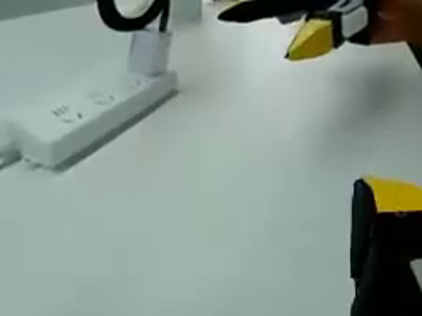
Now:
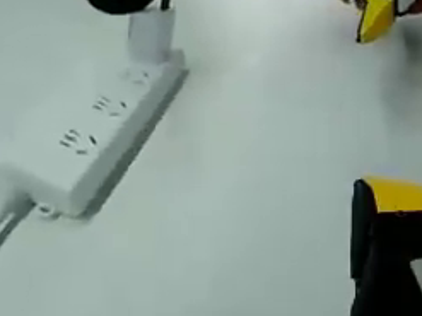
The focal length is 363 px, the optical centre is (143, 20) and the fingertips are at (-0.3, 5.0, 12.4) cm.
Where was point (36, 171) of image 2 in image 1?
[29, 126]
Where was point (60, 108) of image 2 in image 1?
[59, 92]
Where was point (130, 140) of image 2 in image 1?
[112, 126]
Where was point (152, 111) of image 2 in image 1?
[137, 111]
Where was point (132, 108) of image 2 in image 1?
[119, 101]
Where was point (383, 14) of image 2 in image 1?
[318, 36]
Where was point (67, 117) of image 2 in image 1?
[62, 97]
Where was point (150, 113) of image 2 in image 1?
[134, 111]
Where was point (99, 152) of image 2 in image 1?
[82, 124]
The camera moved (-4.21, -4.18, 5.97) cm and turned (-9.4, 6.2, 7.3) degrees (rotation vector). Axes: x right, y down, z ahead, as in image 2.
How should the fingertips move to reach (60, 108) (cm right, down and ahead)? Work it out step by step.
Same point in image 1: (59, 92)
Lens distortion: small
With the camera's turn undone = (59, 92) rotated by (9.4, -6.2, -7.3) degrees = (25, 45)
Shift in y = 45 - 108 = -63 px
Pixels from centre = 45 - 20 = 25 px
Depth = (focal length · move down - pixels from centre · move ahead) / shift = (363 · (-4.18) - 25 · 5.97) / (-63) = (-1517.34 - 149.25) / (-63) = -1666.59 / (-63) = 26.5 cm
Right of the camera ≈ -6.3 cm
Down from the camera ≈ 6.7 cm
Offset = (right, down, depth) - fingertips = (-6.3, 6.7, 26.5) - (-0.3, 5.0, 12.4) = (-6.0, 1.7, 14.1) cm
Would closing now pinch that exact spot? no
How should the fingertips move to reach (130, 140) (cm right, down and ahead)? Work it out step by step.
Same point in image 1: (112, 126)
Lens distortion: small
With the camera's turn undone = (112, 126) rotated by (9.4, -6.2, -7.3) degrees = (83, 70)
Shift in y = 70 - 140 = -70 px
Pixels from centre = 70 - 20 = 50 px
Depth = (focal length · move down - pixels from centre · move ahead) / shift = (363 · (-4.18) - 50 · 5.97) / (-70) = (-1517.34 - 298.5) / (-70) = -1815.84 / (-70) = 25.9 cm
Right of the camera ≈ -0.9 cm
Down from the camera ≈ 8.9 cm
Offset = (right, down, depth) - fingertips = (-0.9, 8.9, 25.9) - (-0.3, 5.0, 12.4) = (-0.6, 3.9, 13.5) cm
Would closing now pinch that exact spot? no
